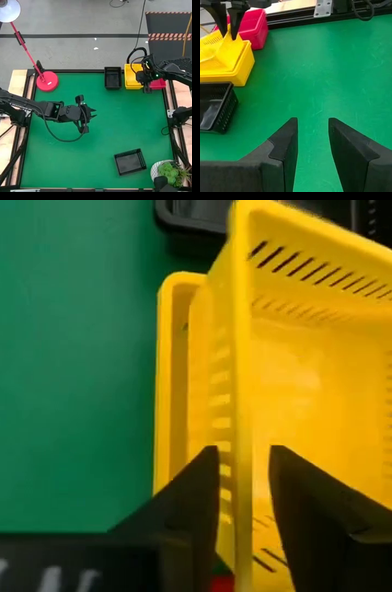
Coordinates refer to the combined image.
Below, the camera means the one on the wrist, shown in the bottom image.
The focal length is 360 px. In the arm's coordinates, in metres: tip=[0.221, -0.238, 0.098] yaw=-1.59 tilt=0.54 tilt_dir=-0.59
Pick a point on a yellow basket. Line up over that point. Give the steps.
Yellow basket: pixel (350, 376)
Where the gripper would land: (172, 447)
Offset right in the image ≈ 0.090 m
Offset up in the image ≈ 0.040 m
Image right, in the arm's axes = (cos(yaw), sin(yaw)) = (cos(-1.59), sin(-1.59)) = (-0.019, -1.000)
Image up, in the arm's axes = (-sin(yaw), cos(yaw)) = (1.000, -0.019)
Move = offset right * image right + offset up * image up = 0.090 * (-0.019, -1.000) + 0.040 * (1.000, -0.019) = (0.038, -0.091) m
Goal = tip + move = (0.221, -0.238) + (0.038, -0.091) = (0.259, -0.329) m
Length of the move = sqrt(0.038^2 + (-0.091)^2) = 0.099 m
Lined up before the move (within 0.02 m)? 0.099 >= 0.02, so no
